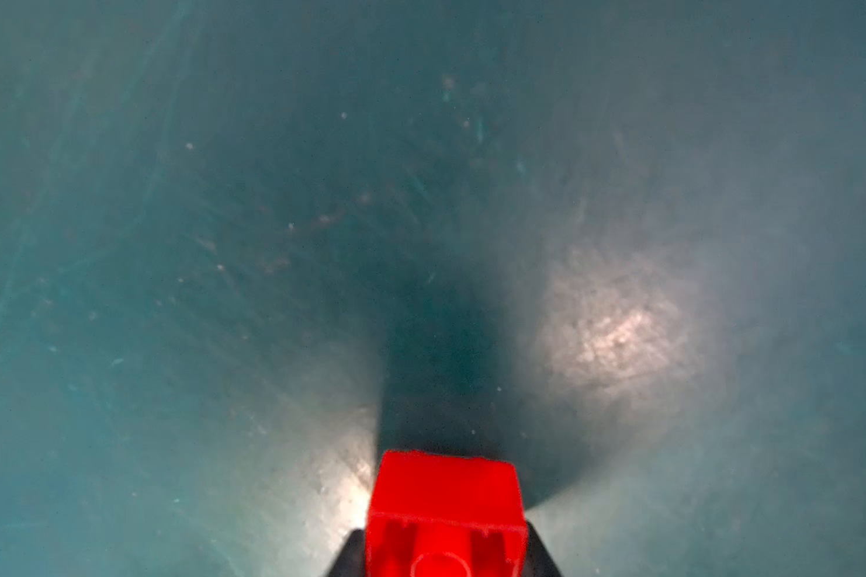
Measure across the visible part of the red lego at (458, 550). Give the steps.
Physical span ≈ 3.3 cm
Edge pixels: (365, 538), (524, 559)
Span in pixels = √((524 - 365)² + (559 - 538)²) = 160 px
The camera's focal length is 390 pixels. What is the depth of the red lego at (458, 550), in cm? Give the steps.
Depth = focal length · physical span / span in pixels = 390 · 3.3 / 160 = 8.0 cm
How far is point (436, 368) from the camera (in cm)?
9.4
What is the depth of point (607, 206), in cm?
8.1
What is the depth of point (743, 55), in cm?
7.2
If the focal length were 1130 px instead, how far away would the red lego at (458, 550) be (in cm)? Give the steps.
Depth = focal length · physical span / span in pixels = 1130 · 3.3 / 160 = 23.3 cm
